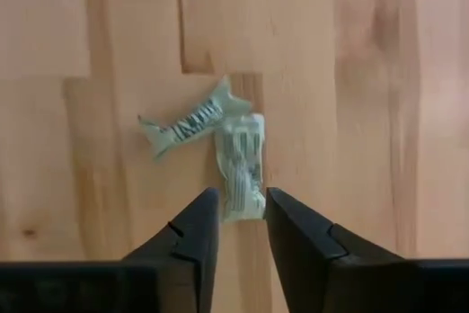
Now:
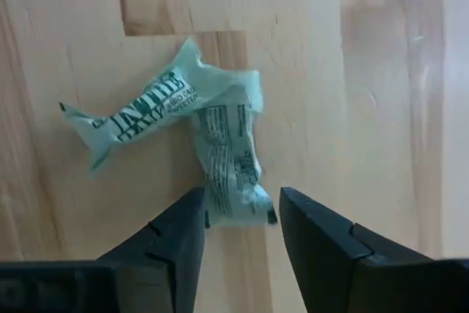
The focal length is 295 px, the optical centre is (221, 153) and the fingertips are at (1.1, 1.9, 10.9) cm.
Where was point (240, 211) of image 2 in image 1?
[250, 206]
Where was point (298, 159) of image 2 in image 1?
[297, 169]
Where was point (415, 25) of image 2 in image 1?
[396, 76]
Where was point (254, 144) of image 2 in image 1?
[262, 160]
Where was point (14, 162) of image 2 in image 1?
[105, 152]
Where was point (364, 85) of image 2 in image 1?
[352, 118]
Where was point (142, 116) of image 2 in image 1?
[190, 127]
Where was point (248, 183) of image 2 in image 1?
[256, 186]
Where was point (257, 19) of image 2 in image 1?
[272, 66]
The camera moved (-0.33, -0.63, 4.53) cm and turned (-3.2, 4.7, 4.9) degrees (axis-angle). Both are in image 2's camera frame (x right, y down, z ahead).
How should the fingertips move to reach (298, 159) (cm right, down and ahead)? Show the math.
Same point in image 1: (297, 169)
Lens distortion: small
With the camera's turn undone = (297, 169) rotated by (3.2, -4.7, -4.9) degrees = (272, 147)
Parallax in x = 272 - 298 = -26 px
Pixels from centre = 272 - 221 = 51 px
Depth = (focal length × move right - pixels from centre × move ahead) / parallax = (295 × (-0.33) - 51 × 4.53) / (-26) = (-97.35 - 231.03) / (-26) = -328.38 / (-26) = 12.6 cm
Right of the camera = (x - centre x) × depth / focal length = (298 - 221) × 12.6 / 295 = 3.3 cm
Down from the camera = (y - centre y) × depth / focal length = (159 - 153) × 12.6 / 295 = 0.3 cm
Offset = (right, down, depth) - fingertips = (3.3, 0.3, 12.6) - (1.1, 1.9, 10.9) = (2.2, -1.6, 1.7) cm
Between the fingers? no
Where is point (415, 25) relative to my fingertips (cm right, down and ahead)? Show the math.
Same point in image 1: (396, 76)
Lens distortion: small
With the camera's turn undone = (396, 76) rotated by (3.2, -4.7, -4.9) degrees = (360, 48)
Parallax in x = 360 - 415 = -55 px
Pixels from centre = 360 - 221 = 139 px
Depth = (focal length × move right - pixels from centre × move ahead) / parallax = (295 × (-0.33) - 139 × 4.53) / (-55) = (-97.35 - 629.67) / (-55) = -727.02 / (-55) = 13.2 cm
Right of the camera = (x - centre x) × depth / focal length = (415 - 221) × 13.2 / 295 = 8.7 cm
Down from the camera = (y - centre y) × depth / focal length = (25 - 153) × 13.2 / 295 = -5.7 cm
Offset = (right, down, depth) - fingertips = (8.7, -5.7, 13.2) - (1.1, 1.9, 10.9) = (7.6, -7.6, 2.3) cm
Between the fingers? no
